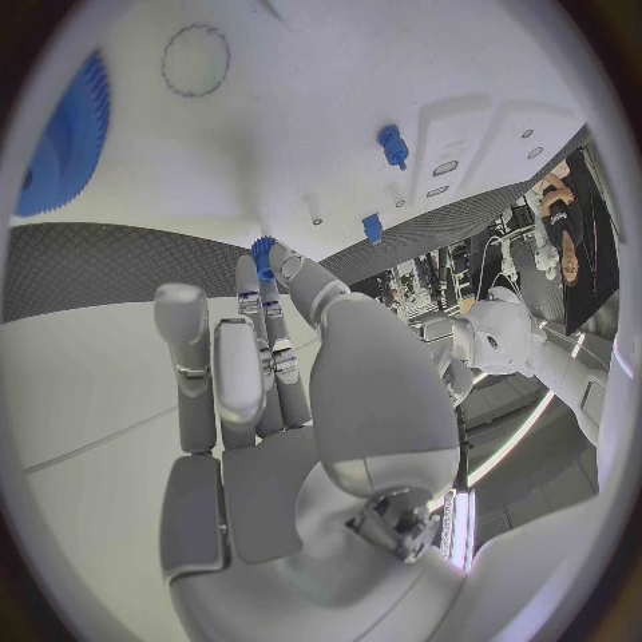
Camera distance of pixel x=332, y=189? -> Roughly 5.0 in
the depth at pixel x=365, y=125? -> Roughly 3.0 in
From where this photo was taken, how far away is pixel x=447, y=166? -> Roughly 4.2 in
What's the distance to pixel x=245, y=135 from the camera position? -> Roughly 2.5 in
Depth of pixel x=236, y=171 from the viewer? -> Roughly 3.2 in
i need the depth for pixel x=351, y=211 -> Roughly 6.7 in
What's the depth of pixel x=328, y=177 in this frame? -> Roughly 4.4 in
